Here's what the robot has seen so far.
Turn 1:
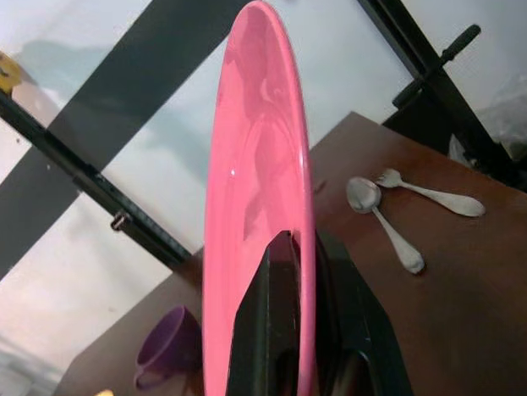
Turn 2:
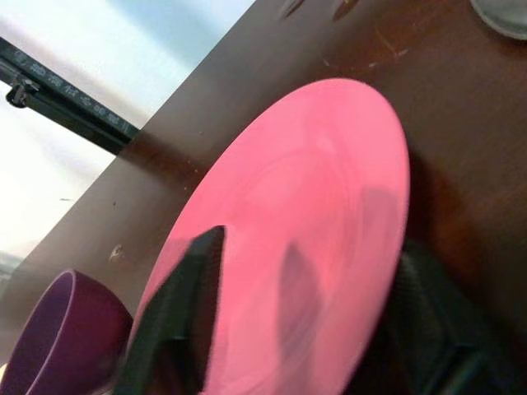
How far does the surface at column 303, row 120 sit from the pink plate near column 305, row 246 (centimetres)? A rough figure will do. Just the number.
8
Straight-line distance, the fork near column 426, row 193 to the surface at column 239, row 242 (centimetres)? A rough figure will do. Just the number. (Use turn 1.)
23
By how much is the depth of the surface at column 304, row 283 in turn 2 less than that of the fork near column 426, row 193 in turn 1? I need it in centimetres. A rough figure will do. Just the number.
20
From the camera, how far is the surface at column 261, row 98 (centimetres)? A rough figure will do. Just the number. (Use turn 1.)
16
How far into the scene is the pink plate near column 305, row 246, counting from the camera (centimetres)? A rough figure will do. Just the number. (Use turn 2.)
15
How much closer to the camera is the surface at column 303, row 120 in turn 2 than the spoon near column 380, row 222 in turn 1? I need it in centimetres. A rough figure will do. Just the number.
17
